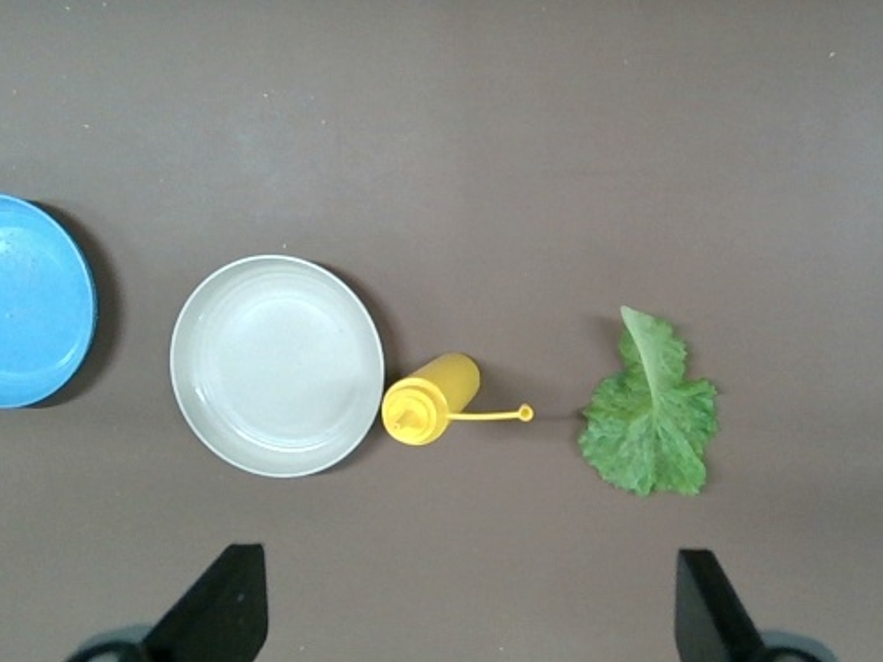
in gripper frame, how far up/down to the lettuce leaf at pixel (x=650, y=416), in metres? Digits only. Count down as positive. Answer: +0.079
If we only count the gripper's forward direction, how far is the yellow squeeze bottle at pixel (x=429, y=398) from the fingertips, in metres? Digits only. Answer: 0.310
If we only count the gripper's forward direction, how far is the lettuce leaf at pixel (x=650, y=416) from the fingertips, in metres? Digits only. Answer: 0.418
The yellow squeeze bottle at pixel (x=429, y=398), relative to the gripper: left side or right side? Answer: left
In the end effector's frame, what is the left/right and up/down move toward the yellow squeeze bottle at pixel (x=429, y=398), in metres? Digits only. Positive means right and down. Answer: [-0.050, +0.036]
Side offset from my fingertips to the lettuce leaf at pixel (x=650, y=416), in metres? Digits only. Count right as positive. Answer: +0.121
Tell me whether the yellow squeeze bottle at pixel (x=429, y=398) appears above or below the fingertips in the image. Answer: above
